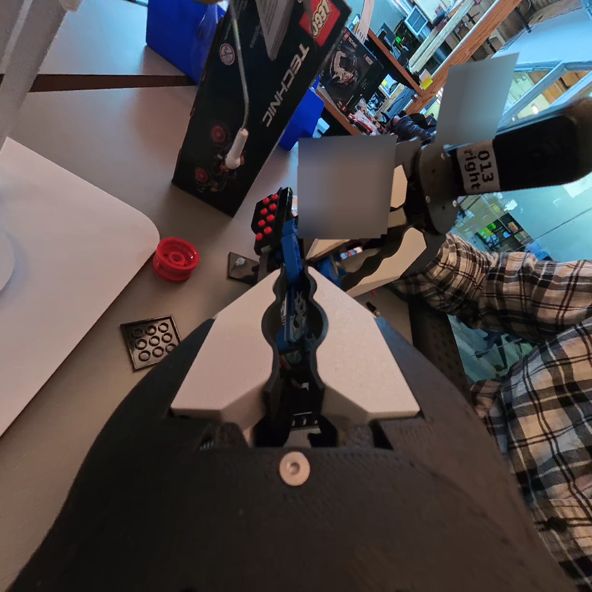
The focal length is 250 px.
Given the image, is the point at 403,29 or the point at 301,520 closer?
the point at 301,520

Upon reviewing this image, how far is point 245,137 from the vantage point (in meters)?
0.14

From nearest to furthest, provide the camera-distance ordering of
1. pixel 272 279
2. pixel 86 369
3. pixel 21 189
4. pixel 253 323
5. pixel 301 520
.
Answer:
pixel 301 520
pixel 253 323
pixel 272 279
pixel 86 369
pixel 21 189

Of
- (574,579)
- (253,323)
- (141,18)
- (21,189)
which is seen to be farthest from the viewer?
(141,18)

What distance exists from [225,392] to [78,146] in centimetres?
27.0

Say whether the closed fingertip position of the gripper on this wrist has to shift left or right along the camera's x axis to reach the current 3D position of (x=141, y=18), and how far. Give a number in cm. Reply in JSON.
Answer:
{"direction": "left", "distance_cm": 25.8}

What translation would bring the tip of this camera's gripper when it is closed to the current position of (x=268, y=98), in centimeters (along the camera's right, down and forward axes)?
(-2.2, -14.3, 4.8)

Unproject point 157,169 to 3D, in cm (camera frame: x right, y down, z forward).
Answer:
(-14.2, -13.0, 25.5)

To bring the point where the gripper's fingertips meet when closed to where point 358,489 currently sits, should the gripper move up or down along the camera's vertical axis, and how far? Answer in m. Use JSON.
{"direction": "down", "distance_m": 0.051}

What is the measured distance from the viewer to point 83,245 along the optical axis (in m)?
0.17

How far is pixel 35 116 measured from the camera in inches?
8.02

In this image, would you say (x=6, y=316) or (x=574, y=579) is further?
(x=574, y=579)

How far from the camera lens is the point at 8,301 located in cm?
13.3

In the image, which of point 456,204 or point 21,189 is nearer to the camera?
point 21,189

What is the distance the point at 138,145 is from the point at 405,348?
0.32 m

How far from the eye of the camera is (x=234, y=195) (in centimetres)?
26.3

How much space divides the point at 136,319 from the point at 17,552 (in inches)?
4.36

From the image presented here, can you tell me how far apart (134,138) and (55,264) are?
0.18m

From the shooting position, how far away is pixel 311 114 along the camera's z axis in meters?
0.43

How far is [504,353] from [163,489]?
11.146 ft

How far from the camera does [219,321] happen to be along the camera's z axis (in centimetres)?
9.3

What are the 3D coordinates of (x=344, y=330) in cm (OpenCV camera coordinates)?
(1.7, 1.2, 8.9)

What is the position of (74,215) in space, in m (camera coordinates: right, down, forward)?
(-0.158, -0.057, 0.177)

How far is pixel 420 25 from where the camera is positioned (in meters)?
4.32

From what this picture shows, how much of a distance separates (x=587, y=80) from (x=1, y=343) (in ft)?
15.83

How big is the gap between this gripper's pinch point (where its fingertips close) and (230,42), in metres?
0.17

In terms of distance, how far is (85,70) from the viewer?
0.880ft
